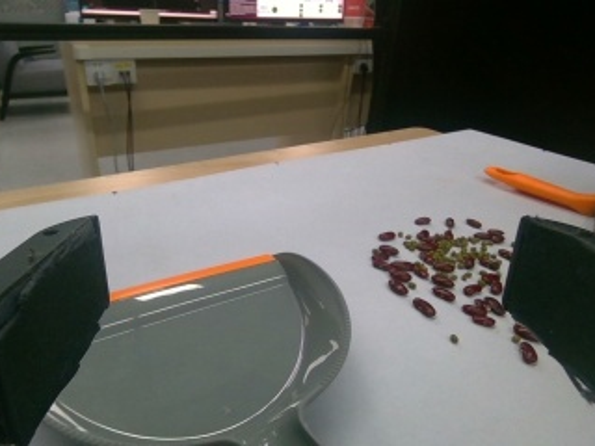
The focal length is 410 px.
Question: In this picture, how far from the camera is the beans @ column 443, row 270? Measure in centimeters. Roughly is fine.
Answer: about 32cm

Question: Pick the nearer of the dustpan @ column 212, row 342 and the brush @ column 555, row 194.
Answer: the dustpan

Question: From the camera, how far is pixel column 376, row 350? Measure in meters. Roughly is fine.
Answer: about 0.24m

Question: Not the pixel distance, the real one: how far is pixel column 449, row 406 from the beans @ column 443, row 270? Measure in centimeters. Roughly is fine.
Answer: about 13cm

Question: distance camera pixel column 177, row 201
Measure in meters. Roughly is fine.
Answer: about 0.39m

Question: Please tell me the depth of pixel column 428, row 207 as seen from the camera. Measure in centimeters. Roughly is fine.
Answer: about 42cm

